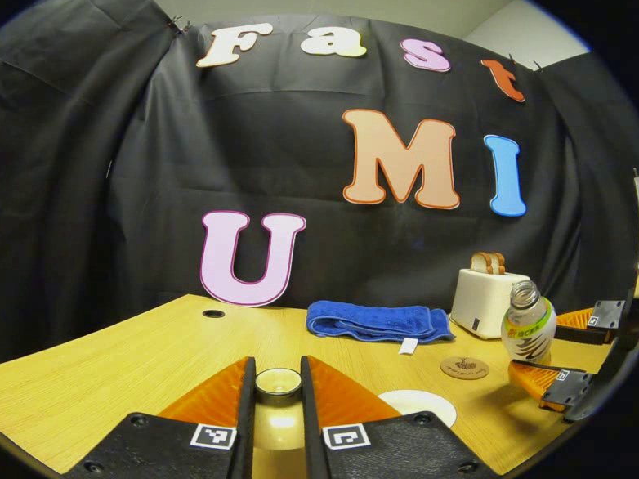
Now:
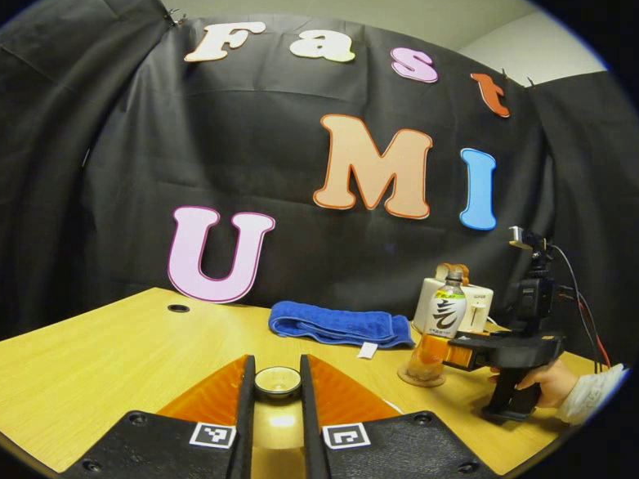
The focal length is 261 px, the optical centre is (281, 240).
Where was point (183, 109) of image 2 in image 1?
[202, 114]
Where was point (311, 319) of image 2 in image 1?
[349, 317]
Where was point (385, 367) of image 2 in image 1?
[427, 362]
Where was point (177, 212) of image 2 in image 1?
[206, 218]
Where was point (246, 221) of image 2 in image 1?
[276, 223]
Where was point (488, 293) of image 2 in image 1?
[524, 280]
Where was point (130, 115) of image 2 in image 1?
[149, 124]
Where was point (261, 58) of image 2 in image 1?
[273, 59]
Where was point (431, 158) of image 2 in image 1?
[455, 147]
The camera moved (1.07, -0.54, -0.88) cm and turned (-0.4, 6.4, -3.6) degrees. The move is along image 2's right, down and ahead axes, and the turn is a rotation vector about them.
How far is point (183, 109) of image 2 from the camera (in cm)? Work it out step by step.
Same point in image 1: (202, 114)
Lens distortion: too large to triangulate
Depth by eye ≈ 78.4 cm
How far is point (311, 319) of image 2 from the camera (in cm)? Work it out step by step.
Same point in image 1: (349, 317)
Lens distortion: too large to triangulate
Depth by eye ≈ 56.4 cm
